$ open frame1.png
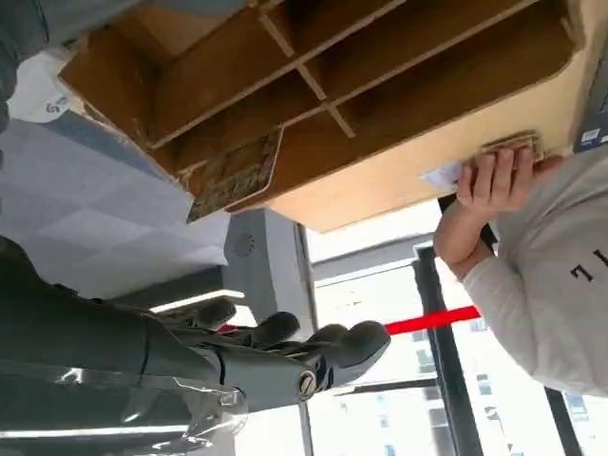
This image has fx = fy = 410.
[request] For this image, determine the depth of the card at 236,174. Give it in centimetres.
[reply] 21.0 centimetres
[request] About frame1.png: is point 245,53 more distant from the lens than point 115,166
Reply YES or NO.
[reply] NO
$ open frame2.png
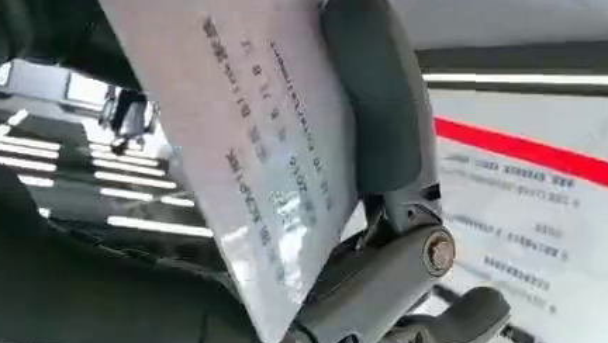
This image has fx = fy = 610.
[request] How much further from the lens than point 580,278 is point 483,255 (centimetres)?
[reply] 71.3 centimetres
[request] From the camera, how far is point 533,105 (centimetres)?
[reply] 367.0 centimetres
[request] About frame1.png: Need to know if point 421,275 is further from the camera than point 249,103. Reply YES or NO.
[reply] YES
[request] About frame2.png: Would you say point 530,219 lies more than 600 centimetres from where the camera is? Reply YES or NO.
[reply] NO
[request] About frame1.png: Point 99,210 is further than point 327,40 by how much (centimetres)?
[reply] 202.0 centimetres
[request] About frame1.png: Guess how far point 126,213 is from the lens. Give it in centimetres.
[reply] 227.7 centimetres
